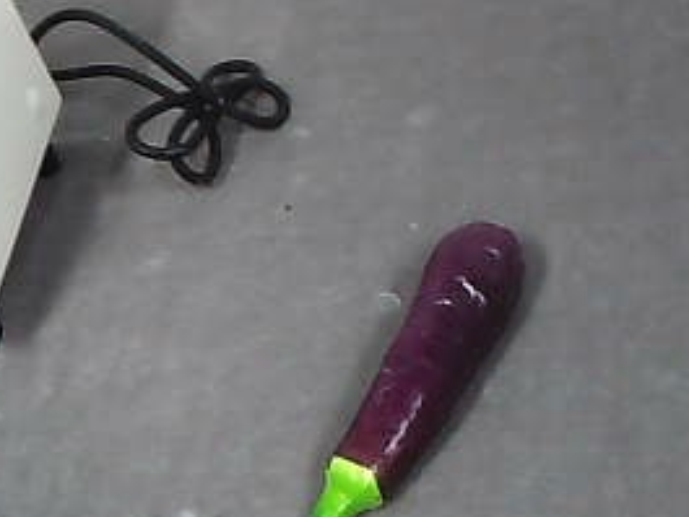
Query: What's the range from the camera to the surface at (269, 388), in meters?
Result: 0.563 meters
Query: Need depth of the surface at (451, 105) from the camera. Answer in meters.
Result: 0.681 meters
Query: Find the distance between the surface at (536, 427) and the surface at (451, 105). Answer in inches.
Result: 9.1 inches
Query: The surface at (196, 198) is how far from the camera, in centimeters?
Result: 67.8 centimeters
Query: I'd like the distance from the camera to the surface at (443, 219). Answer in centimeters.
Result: 61.8 centimeters
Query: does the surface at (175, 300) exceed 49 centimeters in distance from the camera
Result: Yes
